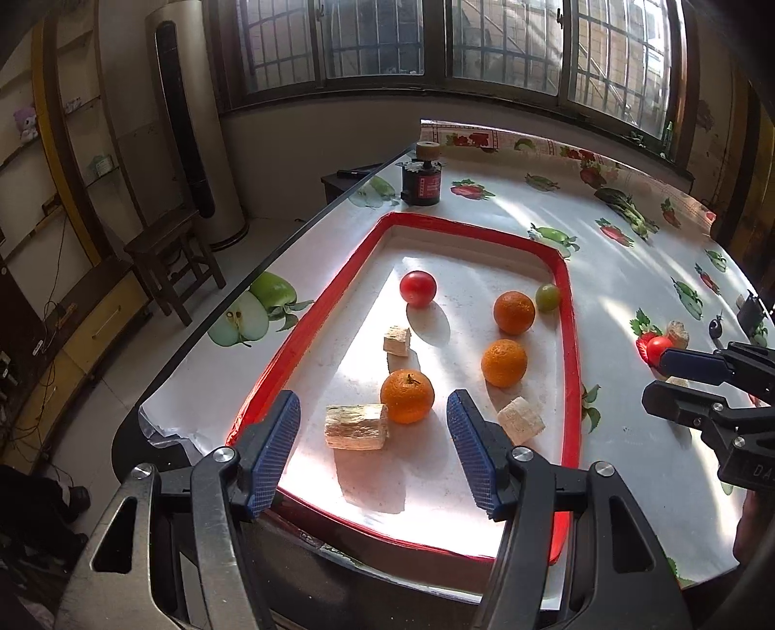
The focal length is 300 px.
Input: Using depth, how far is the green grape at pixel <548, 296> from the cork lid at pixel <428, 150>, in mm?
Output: About 254 mm.
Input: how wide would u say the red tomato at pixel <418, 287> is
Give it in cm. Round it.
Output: 3 cm, roughly.
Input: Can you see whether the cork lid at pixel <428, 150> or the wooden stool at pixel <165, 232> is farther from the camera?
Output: The wooden stool is the farther one.
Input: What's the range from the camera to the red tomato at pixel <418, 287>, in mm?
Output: Somewhere near 249 mm.
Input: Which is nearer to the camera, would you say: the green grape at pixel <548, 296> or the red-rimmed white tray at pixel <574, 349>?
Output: The red-rimmed white tray is nearer.
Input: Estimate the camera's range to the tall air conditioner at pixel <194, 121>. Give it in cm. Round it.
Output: The depth is 120 cm.
